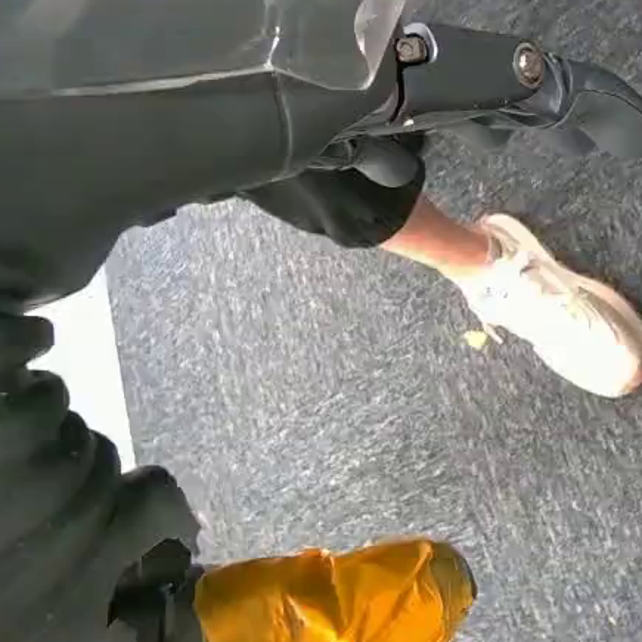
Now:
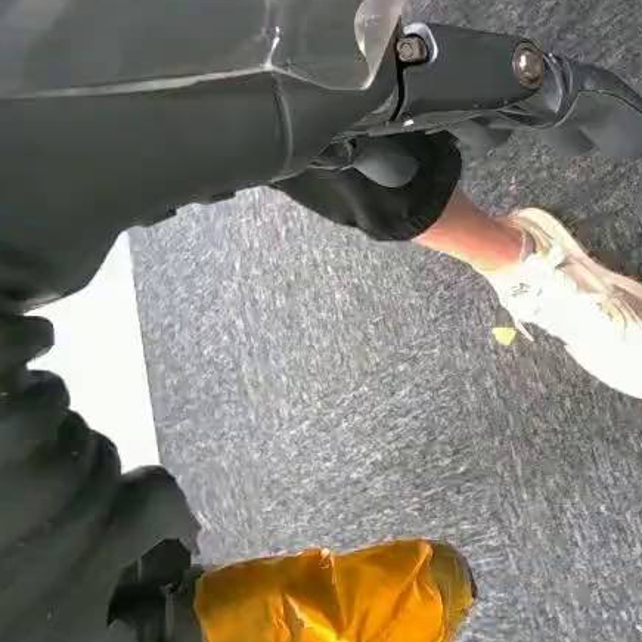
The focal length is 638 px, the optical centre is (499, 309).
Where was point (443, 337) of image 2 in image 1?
[416, 343]
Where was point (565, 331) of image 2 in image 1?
[534, 333]
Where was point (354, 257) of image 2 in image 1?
[328, 266]
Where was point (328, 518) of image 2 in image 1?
[307, 526]
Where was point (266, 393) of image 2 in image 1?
[243, 404]
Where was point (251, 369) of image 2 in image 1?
[228, 381]
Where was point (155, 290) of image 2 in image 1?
[130, 304]
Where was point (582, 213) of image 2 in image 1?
[547, 218]
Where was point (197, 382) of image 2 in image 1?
[173, 396]
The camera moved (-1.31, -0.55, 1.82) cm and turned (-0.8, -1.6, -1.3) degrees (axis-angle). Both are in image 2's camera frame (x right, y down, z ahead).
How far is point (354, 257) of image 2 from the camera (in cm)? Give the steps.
In image 1: (328, 266)
Lens distortion: small
Without the rotation = (328, 266) rotated by (0.8, 1.6, 1.3) degrees = (348, 254)
Disparity in x = 348 - 354 = -6 px, too small to triangulate
Depth ~ 88.1 cm
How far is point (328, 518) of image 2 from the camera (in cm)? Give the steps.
In image 1: (307, 526)
Lens distortion: small
Without the rotation = (307, 526) rotated by (0.8, 1.6, 1.3) degrees = (322, 510)
Disparity in y = 510 - 518 = -8 px, too small to triangulate
Depth ~ 91.8 cm
